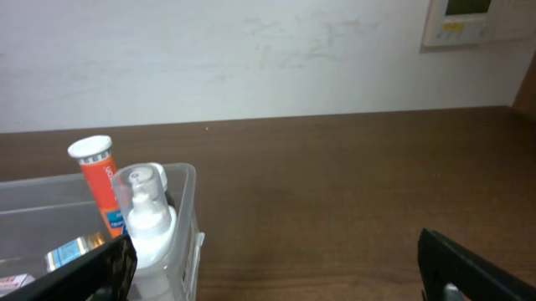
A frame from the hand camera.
Query: Figure out whether the white cap located at x=94, y=145 lies left or right of the hand.
Result: left
Query: What's the z-distance of the white cap located at x=94, y=145 from the camera, in inches?
Result: 9.4 inches
